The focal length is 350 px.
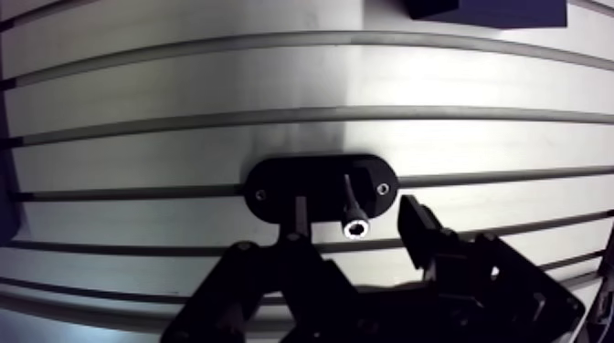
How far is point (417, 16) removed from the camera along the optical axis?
19.3cm

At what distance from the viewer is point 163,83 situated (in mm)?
217

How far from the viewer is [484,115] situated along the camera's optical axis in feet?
0.757

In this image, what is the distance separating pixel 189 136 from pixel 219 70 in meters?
0.049

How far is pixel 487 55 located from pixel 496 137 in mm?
62

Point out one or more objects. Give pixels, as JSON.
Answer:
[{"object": "dark blue block", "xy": [484, 9]}]

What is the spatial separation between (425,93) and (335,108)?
0.204ft

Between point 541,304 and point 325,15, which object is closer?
point 541,304

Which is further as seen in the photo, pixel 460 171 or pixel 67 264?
pixel 67 264

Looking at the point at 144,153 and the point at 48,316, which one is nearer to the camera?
the point at 144,153

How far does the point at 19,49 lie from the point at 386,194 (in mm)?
305

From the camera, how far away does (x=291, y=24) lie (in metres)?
0.205

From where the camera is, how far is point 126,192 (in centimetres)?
24.8

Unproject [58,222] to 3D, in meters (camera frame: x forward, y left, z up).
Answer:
(0.252, 0.204, -0.041)

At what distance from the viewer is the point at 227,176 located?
9.40 inches

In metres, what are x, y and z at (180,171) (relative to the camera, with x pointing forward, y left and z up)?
(0.237, 0.079, 0.003)

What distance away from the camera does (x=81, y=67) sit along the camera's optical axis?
21.6 centimetres

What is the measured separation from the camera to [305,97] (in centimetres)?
22.1
